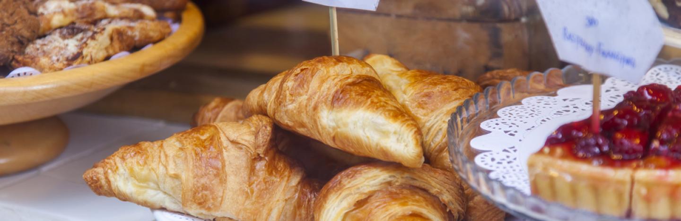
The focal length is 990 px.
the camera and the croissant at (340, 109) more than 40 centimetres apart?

Yes.

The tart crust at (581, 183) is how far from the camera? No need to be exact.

Approx. 71 centimetres.

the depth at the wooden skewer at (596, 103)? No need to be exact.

Approx. 75 centimetres.

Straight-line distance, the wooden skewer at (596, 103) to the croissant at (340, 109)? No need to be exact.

Approx. 21 centimetres.

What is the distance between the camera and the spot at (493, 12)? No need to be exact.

Approx. 103 centimetres.

